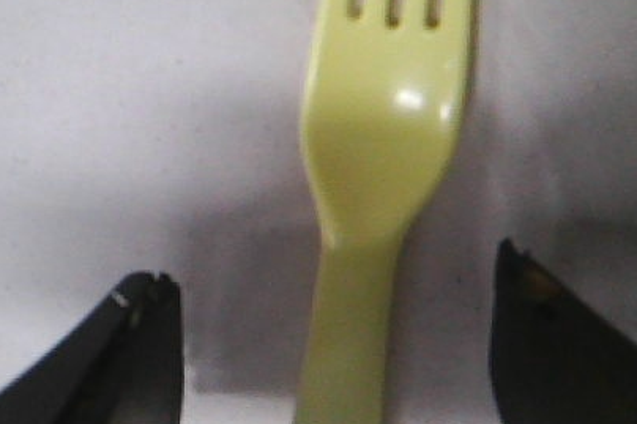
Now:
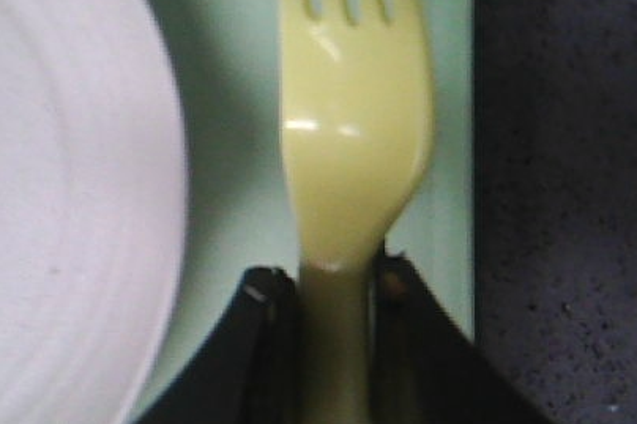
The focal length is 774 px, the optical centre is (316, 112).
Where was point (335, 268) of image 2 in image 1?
moved
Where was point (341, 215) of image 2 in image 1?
moved
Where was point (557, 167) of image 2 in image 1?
out of view
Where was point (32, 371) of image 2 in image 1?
out of view
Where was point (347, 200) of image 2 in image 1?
moved
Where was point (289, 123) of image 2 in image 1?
moved
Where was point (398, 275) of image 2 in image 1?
on the gripper
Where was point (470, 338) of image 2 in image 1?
on the gripper
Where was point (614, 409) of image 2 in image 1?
out of view
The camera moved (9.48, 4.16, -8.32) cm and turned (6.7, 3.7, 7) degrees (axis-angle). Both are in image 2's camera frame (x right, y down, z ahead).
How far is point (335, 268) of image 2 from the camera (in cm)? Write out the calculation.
Match in image 1: it moved, so can't triangulate
Estimated depth ≈ 11.0 cm
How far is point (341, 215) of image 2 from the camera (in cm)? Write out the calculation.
Match in image 1: it moved, so can't triangulate
Estimated depth ≈ 11.0 cm
